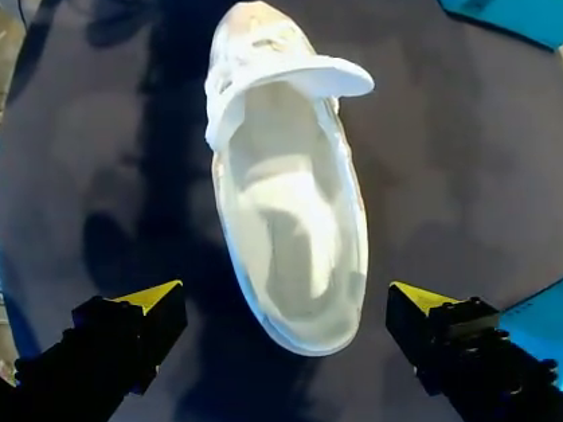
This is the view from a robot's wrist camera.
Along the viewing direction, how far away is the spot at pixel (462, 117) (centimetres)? 26.4 centimetres
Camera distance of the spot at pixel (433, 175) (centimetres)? 26.1 centimetres
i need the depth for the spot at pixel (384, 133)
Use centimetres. 26.0 centimetres
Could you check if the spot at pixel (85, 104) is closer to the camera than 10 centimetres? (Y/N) N
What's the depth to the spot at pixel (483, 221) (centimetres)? 26.3 centimetres
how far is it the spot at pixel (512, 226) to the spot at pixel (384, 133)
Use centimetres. 20.9 centimetres
